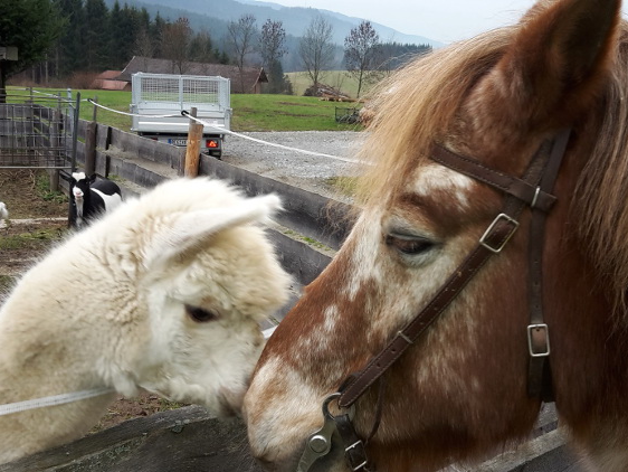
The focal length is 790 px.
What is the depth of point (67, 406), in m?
1.243
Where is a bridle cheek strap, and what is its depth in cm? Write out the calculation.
Pixel: (536, 284)
Edge pixels: (534, 396), (561, 132)
Apparent size = sqrt((561 - 534)^2 + (396 - 132)^2) = 265 px
Physical size ≈ 35.0 cm
Depth = focal length * physical size / apparent size = 790 * 35.0 / 265 = 104.3 cm
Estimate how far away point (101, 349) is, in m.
1.256
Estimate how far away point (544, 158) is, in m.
1.046
